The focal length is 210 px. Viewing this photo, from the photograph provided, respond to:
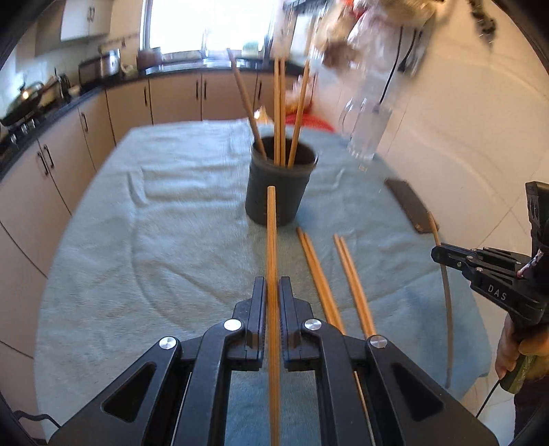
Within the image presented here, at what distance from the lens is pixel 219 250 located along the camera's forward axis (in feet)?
0.825

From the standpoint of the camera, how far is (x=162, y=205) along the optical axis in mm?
282

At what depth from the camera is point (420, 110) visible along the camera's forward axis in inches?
17.80

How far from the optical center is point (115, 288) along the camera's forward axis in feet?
0.610

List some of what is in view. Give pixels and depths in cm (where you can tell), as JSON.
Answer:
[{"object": "wok", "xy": [24, 102]}, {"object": "dark worktop", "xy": [113, 80]}, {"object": "table", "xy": [102, 274], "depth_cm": 19.1}]

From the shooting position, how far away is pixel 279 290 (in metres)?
0.108

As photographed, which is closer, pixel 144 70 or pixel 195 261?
pixel 195 261

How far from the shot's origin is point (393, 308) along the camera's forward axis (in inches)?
9.04

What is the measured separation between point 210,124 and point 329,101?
789 millimetres

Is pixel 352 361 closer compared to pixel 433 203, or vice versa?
pixel 352 361

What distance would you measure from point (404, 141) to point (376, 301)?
0.576 metres

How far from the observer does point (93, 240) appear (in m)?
0.216

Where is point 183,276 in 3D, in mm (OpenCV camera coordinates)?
(-101, 54, 219)

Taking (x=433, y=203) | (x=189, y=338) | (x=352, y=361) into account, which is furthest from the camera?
(x=433, y=203)

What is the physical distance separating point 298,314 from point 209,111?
1.525 m

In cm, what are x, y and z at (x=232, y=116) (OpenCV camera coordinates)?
(-28.7, -79.8, 133.2)

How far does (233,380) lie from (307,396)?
2.86 inches

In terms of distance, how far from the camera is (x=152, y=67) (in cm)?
112.7
